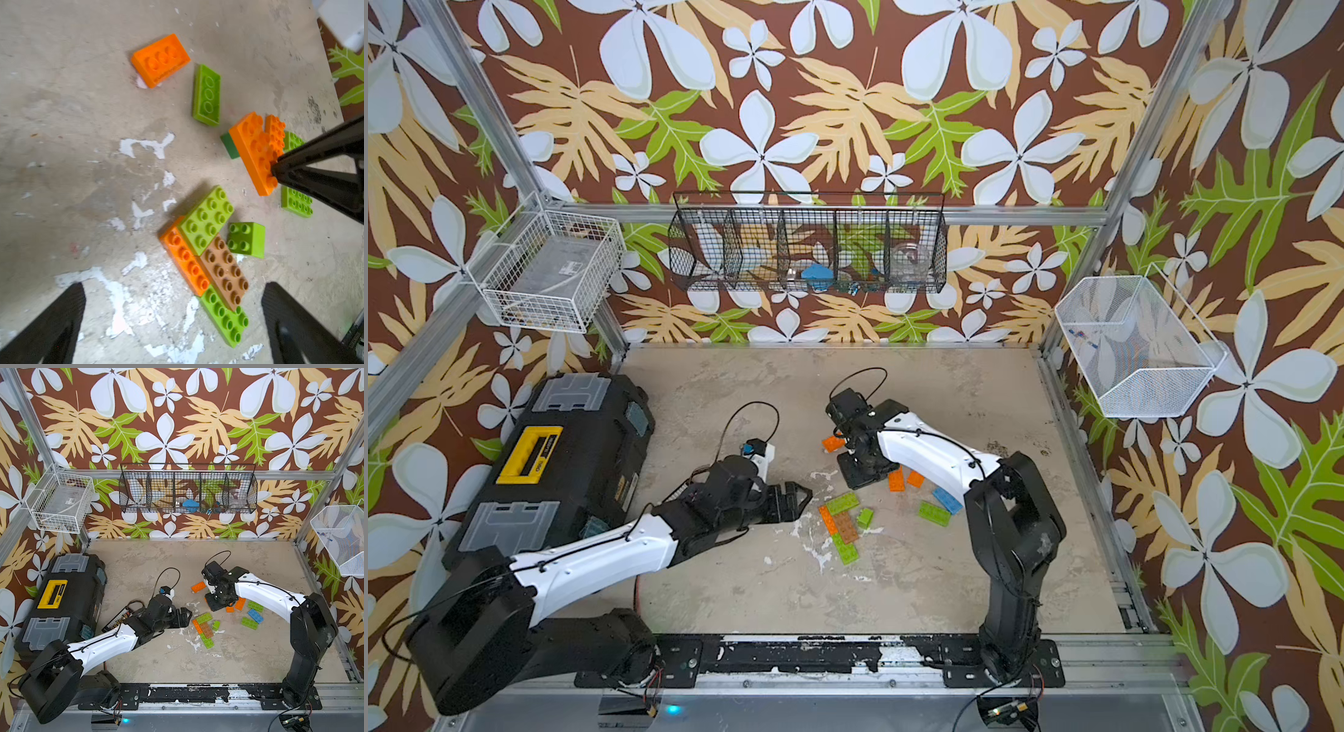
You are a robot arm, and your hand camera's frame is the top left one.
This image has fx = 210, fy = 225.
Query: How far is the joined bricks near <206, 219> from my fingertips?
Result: 10.3 cm
